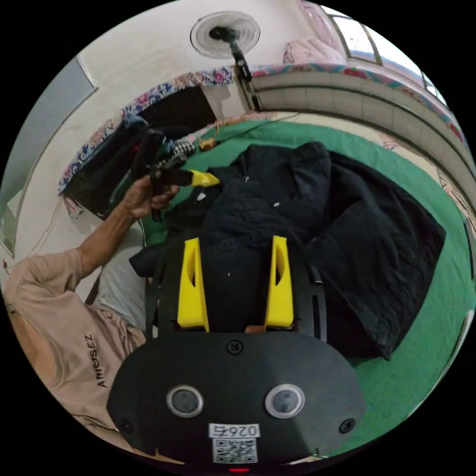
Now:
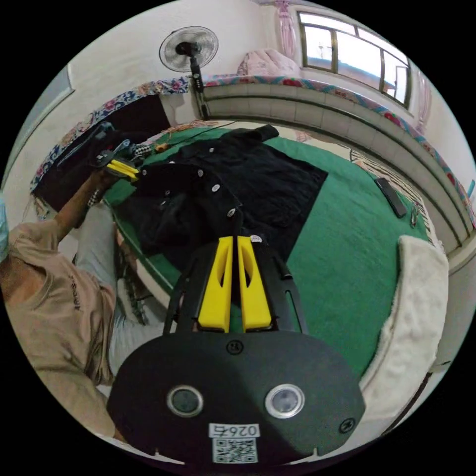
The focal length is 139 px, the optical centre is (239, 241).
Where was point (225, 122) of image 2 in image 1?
[285, 115]
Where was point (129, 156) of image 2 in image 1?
[167, 155]
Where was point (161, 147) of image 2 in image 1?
[207, 144]
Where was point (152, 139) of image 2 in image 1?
[196, 134]
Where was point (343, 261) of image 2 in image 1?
out of view
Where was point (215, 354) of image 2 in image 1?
on the gripper
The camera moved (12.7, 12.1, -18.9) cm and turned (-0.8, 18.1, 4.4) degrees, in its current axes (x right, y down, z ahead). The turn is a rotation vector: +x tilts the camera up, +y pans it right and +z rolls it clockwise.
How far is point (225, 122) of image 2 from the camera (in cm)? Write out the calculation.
In image 1: (285, 115)
Lens distortion: too large to triangulate
Depth by eye ≈ 80.3 cm
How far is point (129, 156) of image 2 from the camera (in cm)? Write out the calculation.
In image 1: (167, 155)
Lens distortion: too large to triangulate
Depth by eye ≈ 57.2 cm
